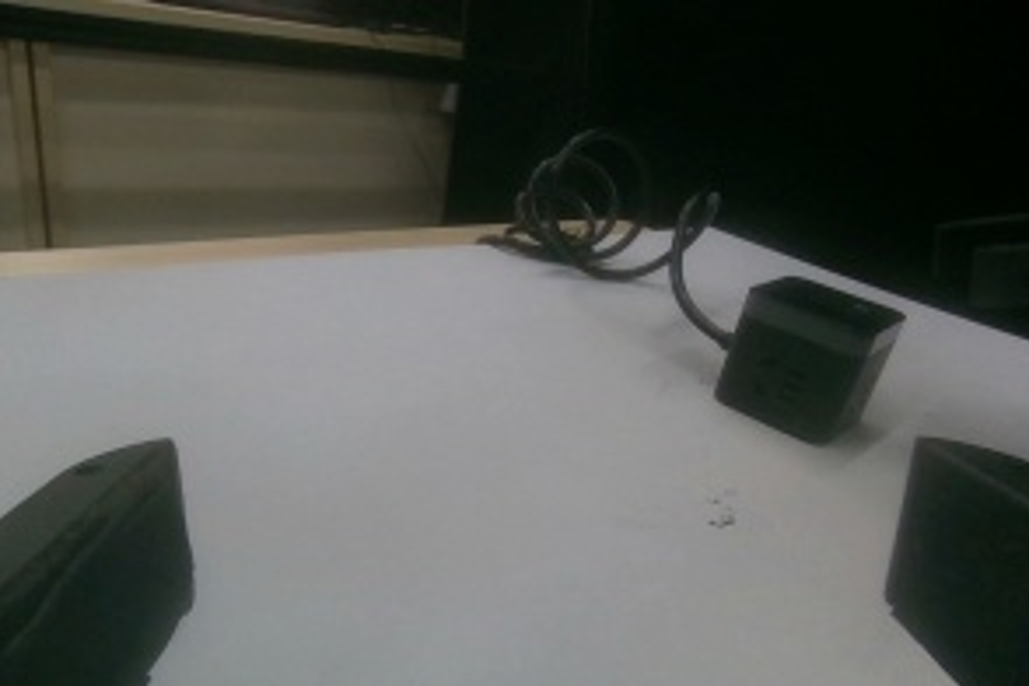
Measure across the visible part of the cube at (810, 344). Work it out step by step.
Actual span ~ 7.3 cm
Edge pixels: (777, 430), (834, 287)
Span in the image = sqrt((834 - 777)**2 + (430 - 287)**2) = 154 px
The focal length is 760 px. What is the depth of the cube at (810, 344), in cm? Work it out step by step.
Depth = focal length * actual span / span in the image = 760 * 7.3 / 154 = 36.0 cm
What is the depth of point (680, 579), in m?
0.247
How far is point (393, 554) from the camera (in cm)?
23.4
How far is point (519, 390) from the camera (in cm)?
34.9
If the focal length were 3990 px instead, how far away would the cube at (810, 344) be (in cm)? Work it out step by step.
Depth = focal length * actual span / span in the image = 3990 * 7.3 / 154 = 189.1 cm
